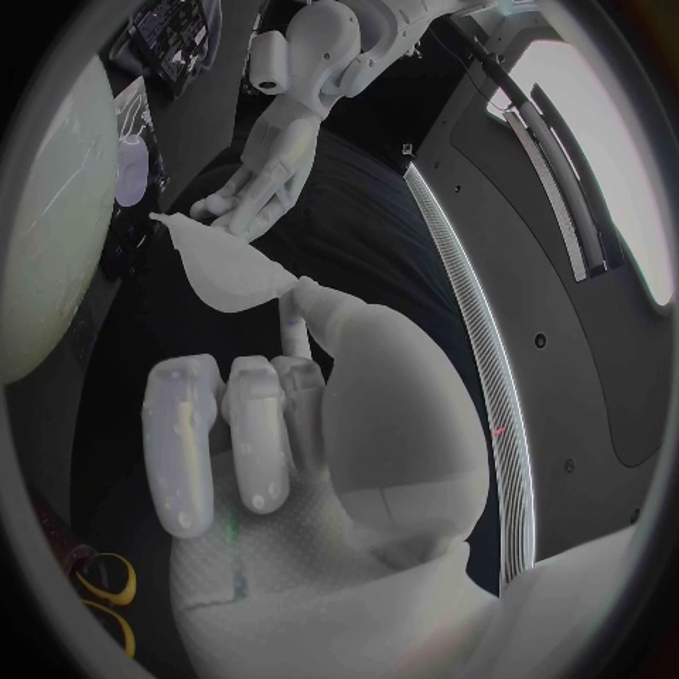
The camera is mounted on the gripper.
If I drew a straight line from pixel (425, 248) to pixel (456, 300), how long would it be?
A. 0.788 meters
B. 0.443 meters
B
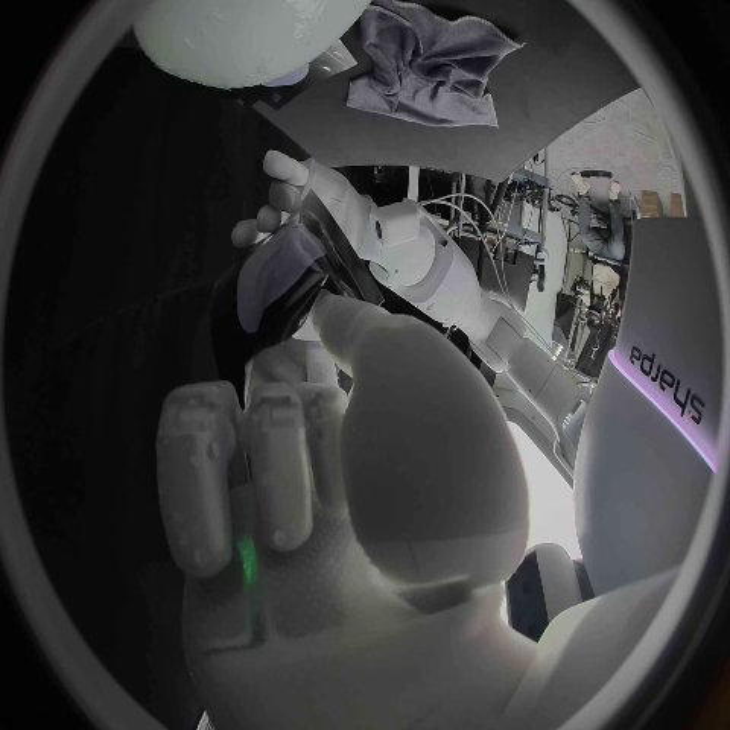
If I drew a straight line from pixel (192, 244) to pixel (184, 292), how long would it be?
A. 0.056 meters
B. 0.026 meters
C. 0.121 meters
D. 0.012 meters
C
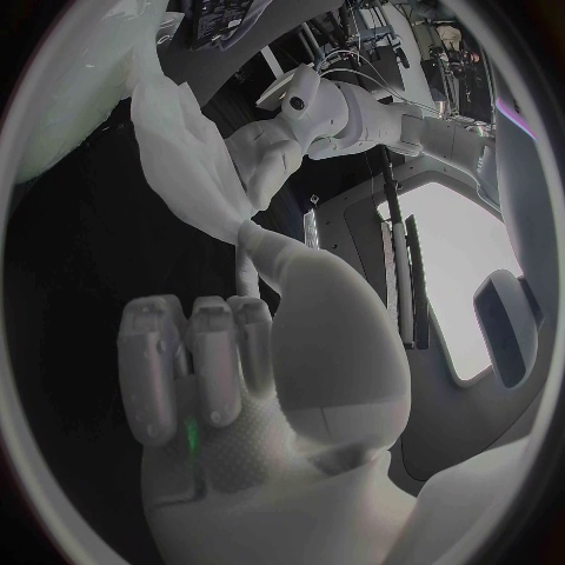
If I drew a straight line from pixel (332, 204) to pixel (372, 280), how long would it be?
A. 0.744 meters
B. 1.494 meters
B
